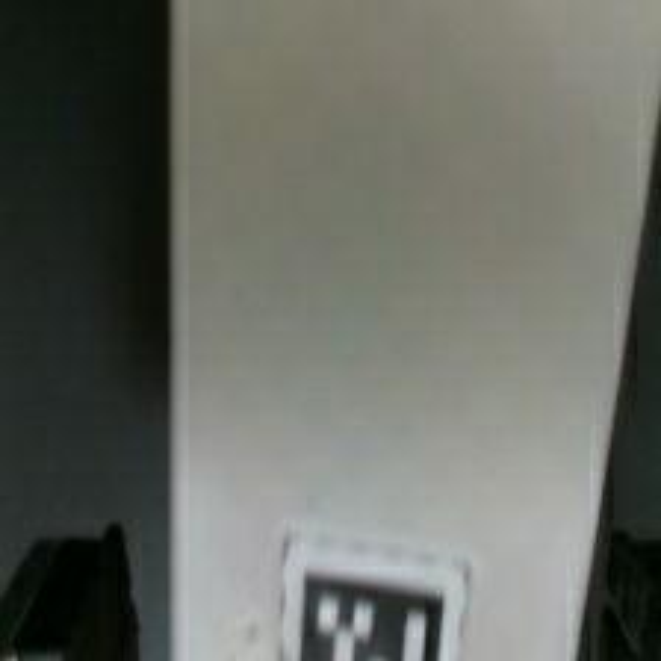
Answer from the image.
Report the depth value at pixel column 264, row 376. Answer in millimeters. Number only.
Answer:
66
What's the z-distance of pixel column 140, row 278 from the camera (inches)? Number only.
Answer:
3.7
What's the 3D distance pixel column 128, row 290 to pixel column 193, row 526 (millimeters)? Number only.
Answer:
37
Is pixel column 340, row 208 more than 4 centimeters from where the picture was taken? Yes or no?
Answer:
yes
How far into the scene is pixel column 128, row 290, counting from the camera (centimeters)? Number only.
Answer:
9.4
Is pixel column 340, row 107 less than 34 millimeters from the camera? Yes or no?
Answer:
no
